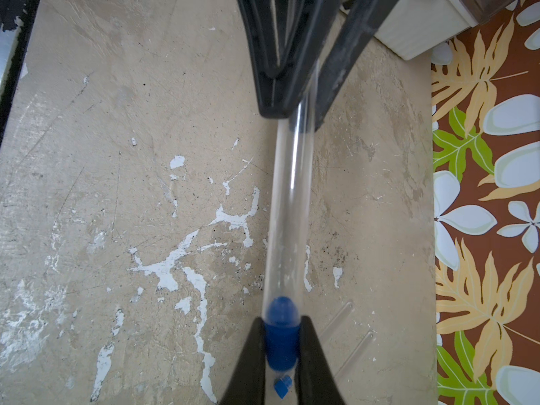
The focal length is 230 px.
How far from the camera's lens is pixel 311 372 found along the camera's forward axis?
65mm

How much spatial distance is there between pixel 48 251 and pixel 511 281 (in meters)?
0.709

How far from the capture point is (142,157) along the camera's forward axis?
23.2 cm

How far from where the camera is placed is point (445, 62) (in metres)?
0.595

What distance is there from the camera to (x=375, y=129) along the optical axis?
17.12 inches

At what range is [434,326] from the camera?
0.493 m

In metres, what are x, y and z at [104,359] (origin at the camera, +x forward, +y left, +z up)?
(0.205, 0.145, -0.129)

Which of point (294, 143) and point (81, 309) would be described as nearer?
point (294, 143)

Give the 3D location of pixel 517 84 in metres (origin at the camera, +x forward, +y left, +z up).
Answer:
(0.463, -0.530, 0.235)

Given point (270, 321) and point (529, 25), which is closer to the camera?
point (270, 321)

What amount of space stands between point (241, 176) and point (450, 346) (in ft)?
1.951

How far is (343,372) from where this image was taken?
1.127ft

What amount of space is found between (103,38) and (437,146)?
27.63 inches

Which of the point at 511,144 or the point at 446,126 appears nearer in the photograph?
the point at 511,144

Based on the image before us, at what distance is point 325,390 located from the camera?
0.060 m

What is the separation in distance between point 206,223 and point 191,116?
0.371 ft

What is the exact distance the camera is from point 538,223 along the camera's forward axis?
0.410 m
